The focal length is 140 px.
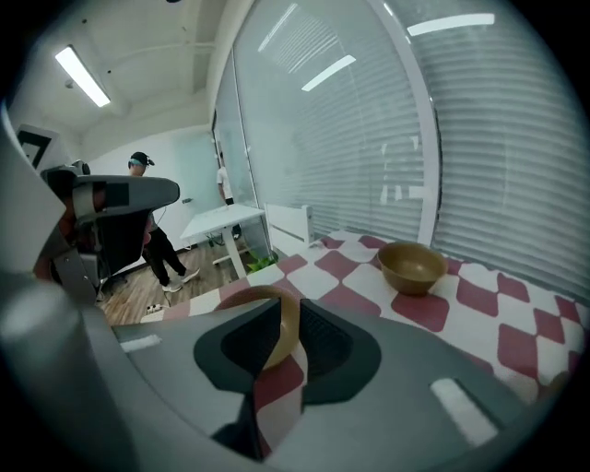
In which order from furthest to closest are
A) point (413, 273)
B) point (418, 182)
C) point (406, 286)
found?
1. point (418, 182)
2. point (413, 273)
3. point (406, 286)

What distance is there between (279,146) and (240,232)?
237.1 centimetres

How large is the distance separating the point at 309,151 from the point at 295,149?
0.088 metres

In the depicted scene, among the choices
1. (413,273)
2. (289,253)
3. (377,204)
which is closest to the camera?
(413,273)

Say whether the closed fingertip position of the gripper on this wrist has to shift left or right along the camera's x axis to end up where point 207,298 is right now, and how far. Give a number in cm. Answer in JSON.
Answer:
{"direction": "left", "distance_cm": 16.4}

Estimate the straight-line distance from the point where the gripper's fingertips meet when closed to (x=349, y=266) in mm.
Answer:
199

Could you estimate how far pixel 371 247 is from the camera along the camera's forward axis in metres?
0.308

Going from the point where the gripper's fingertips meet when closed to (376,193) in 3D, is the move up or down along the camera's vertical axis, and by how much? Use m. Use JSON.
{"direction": "up", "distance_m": 0.169}

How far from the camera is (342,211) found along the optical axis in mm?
473

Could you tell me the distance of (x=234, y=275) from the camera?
1.585 metres

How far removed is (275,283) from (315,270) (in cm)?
8.5

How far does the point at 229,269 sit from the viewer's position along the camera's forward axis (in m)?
1.718

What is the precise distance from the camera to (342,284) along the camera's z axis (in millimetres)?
228

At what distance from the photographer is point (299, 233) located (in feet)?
1.604

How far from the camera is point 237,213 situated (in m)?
1.090

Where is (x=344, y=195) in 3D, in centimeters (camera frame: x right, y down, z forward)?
(16.7, -12.9, 44.3)

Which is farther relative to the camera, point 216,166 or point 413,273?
point 216,166

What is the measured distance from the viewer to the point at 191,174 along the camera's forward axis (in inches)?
85.88

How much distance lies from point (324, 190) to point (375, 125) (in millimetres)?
274

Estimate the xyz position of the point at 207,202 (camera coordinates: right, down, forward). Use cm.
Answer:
(-172.9, -64.2, 248.9)

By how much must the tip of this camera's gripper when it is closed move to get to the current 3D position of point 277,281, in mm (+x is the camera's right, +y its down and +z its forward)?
(-25, 40, 157)

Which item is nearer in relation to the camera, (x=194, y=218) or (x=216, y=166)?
(x=194, y=218)

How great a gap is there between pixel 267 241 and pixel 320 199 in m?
0.780

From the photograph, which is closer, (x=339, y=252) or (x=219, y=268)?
(x=339, y=252)

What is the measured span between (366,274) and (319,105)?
522 millimetres

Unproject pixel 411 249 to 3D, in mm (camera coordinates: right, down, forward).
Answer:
(218, 28, 214)

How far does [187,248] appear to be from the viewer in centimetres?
246.7
